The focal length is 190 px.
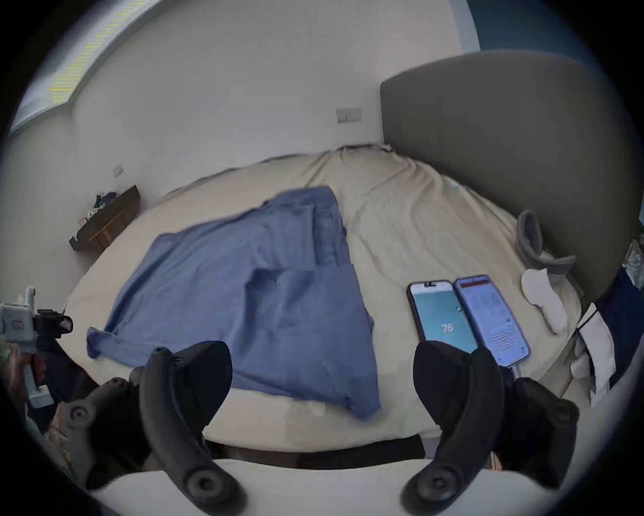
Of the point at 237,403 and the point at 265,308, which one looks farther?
the point at 265,308

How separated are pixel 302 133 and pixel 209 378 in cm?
146.7

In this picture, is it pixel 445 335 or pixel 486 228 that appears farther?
pixel 486 228

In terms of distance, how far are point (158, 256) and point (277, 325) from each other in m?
0.500

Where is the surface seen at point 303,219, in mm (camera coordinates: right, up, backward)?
(-44, 91, -439)

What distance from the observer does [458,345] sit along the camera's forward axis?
0.596ft

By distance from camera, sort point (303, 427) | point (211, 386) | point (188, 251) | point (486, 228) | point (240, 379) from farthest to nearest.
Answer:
point (188, 251), point (486, 228), point (240, 379), point (303, 427), point (211, 386)

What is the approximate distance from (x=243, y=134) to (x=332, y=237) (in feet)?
4.235

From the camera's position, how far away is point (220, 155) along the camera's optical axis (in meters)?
1.201

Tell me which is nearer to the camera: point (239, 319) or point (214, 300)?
point (239, 319)

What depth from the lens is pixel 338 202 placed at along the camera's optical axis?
521 mm

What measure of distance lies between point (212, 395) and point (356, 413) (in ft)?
0.506

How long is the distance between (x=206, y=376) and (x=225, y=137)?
1.573 m

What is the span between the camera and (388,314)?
9.61 inches

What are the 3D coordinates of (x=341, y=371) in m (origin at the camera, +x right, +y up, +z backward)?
(0.022, -0.126, -0.188)

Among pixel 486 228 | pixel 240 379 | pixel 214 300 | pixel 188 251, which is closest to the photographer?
pixel 240 379

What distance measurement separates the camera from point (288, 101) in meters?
1.015

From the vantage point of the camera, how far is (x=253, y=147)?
47.53 inches

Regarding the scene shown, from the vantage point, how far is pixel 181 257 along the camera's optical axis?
0.422 meters

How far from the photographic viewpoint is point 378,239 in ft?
1.215

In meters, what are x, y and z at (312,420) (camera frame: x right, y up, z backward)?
(-0.009, -0.169, -0.154)

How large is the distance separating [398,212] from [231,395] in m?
0.486

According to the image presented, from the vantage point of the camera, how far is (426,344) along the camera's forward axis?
0.083m
